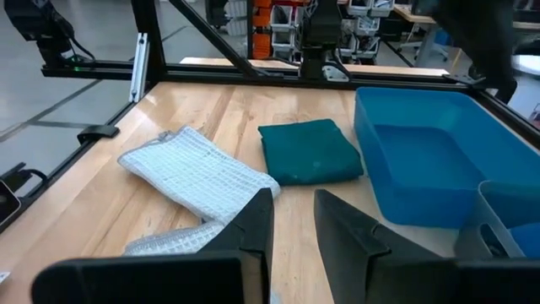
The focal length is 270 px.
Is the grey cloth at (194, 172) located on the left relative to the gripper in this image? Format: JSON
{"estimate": true}

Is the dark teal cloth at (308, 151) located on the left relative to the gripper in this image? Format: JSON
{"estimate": false}

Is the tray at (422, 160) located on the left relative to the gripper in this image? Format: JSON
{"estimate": false}

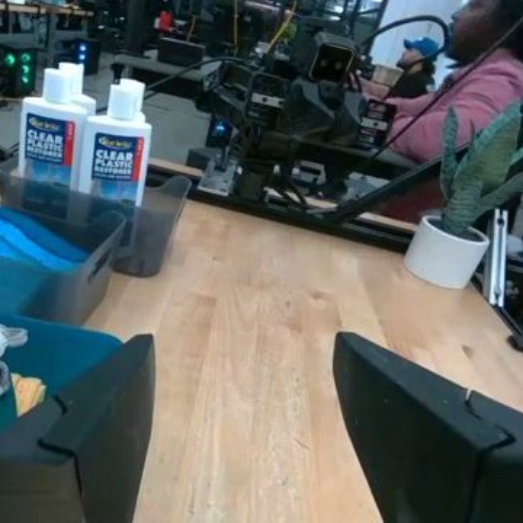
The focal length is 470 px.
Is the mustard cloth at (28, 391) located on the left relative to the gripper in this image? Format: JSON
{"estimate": true}

